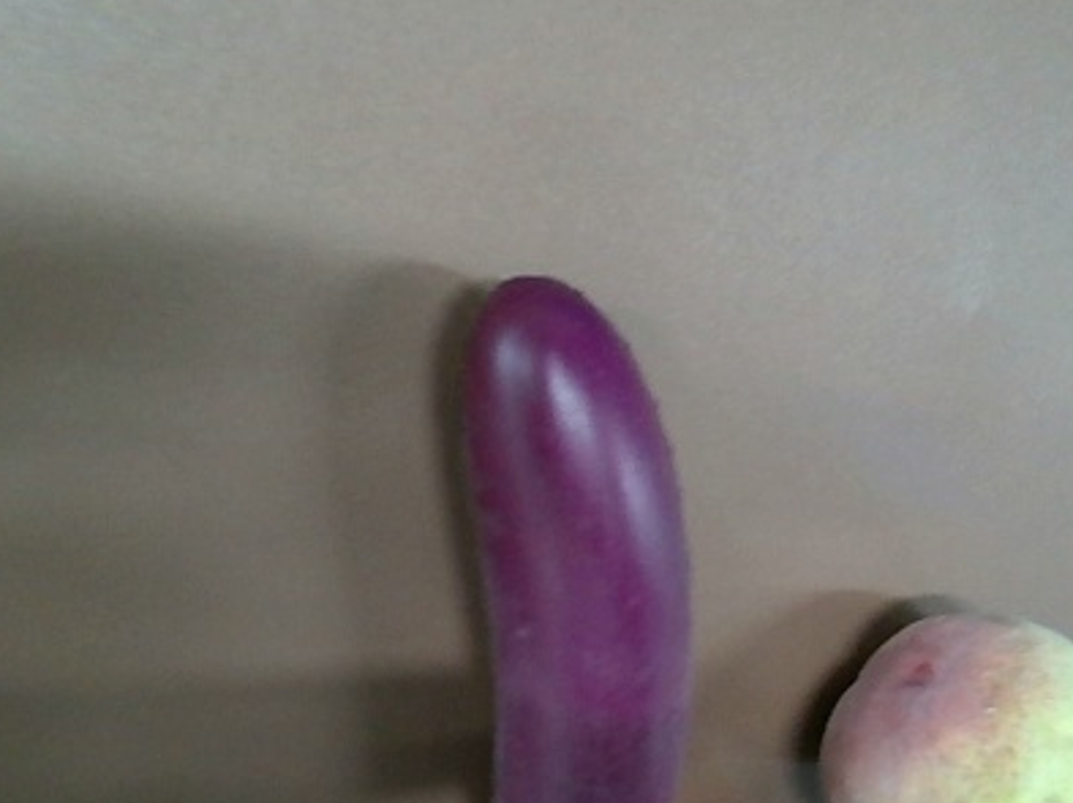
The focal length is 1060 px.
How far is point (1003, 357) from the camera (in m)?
0.280
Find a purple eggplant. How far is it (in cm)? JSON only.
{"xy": [584, 553], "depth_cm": 19.2}
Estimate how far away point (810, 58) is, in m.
0.220
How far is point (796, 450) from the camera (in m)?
0.255
